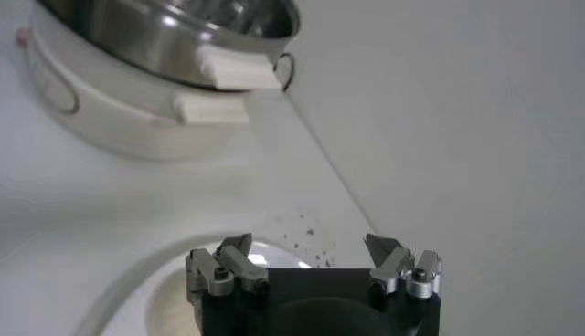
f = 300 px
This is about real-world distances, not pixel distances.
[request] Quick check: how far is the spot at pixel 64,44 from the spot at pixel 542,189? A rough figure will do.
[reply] ~0.57 m
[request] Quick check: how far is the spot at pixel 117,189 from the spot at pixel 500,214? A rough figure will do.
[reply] ~0.51 m
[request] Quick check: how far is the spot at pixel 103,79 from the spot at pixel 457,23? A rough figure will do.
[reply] ~0.48 m
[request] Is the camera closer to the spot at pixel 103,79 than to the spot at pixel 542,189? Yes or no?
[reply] yes
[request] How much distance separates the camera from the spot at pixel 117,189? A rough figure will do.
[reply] ~0.36 m
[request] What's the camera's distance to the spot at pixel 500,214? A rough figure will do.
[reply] ~0.43 m
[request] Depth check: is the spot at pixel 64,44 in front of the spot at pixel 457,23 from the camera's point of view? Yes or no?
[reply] yes
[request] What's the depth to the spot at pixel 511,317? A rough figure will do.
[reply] ~0.44 m
